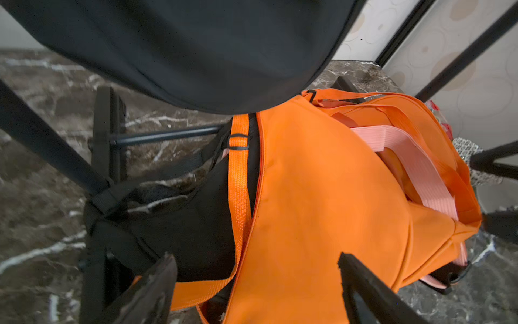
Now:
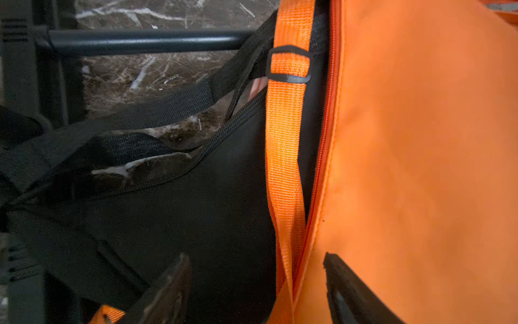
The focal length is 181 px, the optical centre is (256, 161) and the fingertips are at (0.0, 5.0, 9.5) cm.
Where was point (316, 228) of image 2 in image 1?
[254, 220]
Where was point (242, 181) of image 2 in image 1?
[217, 203]
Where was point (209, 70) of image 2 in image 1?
[201, 146]
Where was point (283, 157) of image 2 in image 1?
[238, 187]
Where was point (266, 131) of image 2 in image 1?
[229, 174]
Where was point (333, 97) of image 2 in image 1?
[262, 155]
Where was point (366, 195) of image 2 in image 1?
[278, 200]
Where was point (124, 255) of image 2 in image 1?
[151, 245]
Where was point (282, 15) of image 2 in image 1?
[234, 120]
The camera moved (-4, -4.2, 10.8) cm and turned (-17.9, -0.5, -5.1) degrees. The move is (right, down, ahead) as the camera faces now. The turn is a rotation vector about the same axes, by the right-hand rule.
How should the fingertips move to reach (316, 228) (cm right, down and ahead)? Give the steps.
Match in image 1: (254, 220)
Lens distortion: small
Corrected for the turn = (254, 220) rotated by (17.9, 0.5, 5.1) degrees = (253, 161)
Shift in y = 161 − 228 = -67 px
Pixels from centre = 161 − 161 = 0 px
Depth = (focal length × move down − pixels from centre × move ahead) ÷ shift = (181 × (-4.2) − 0 × 10.8) ÷ (-67) = (-760.2 − 0) ÷ (-67) = -760.2 ÷ (-67) = 11.3 cm
Right of the camera ≈ 3.7 cm
Down from the camera ≈ 3.9 cm
From the fingertips = (right, down, depth) − fingertips = (3.7, 3.9, 11.3) − (0.0, 5.0, 9.5) = (3.7, -1.1, 1.8) cm
Is that point where the fingertips would close? no
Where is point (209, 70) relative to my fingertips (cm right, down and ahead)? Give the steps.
Match in image 1: (201, 146)
Lens distortion: small, but non-square pixels can throw off triangulation
Depth by eye ≈ 21.0 cm
Right of the camera ≈ -5.5 cm
Down from the camera ≈ -9.9 cm
From the fingertips = (right, down, depth) − fingertips = (-5.5, -9.9, 21.0) − (0.0, 5.0, 9.5) = (-5.5, -14.9, 11.5) cm
Is that point where the fingertips would close? no
